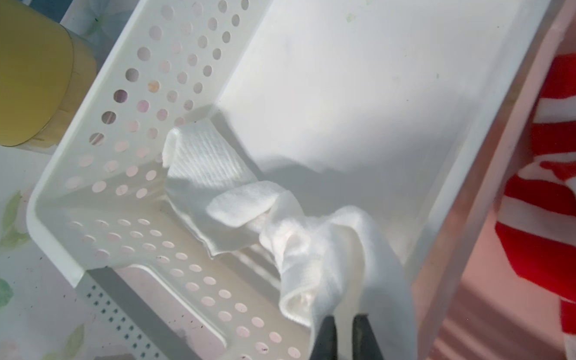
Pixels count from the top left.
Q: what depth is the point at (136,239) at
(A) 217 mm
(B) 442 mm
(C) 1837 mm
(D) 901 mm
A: (A)
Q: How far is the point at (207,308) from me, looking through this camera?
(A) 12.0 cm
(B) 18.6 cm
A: (B)
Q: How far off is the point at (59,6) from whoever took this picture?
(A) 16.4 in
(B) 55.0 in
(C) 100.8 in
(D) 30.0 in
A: (A)
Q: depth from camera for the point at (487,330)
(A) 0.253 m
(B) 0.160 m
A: (B)
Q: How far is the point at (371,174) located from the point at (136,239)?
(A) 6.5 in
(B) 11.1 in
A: (A)
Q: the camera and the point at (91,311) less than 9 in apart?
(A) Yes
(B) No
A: (B)
